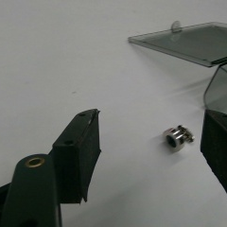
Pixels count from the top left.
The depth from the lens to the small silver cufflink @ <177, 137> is 0.15 metres.
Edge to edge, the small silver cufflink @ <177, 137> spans 0.02 metres.
